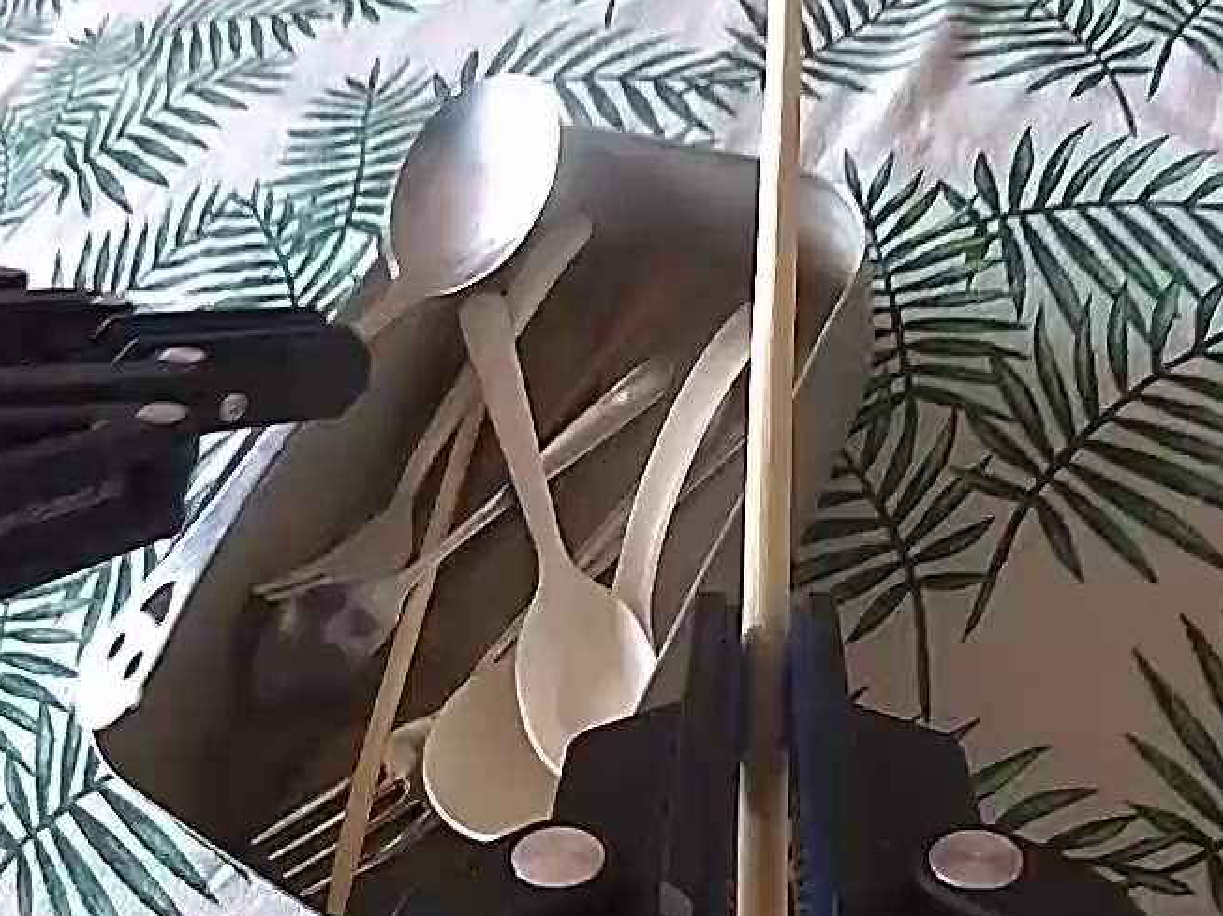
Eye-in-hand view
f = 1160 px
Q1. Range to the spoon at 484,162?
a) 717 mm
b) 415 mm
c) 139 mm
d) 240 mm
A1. d) 240 mm

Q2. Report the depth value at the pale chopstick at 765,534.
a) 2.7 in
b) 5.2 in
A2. b) 5.2 in

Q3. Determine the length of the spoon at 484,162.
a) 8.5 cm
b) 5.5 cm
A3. b) 5.5 cm

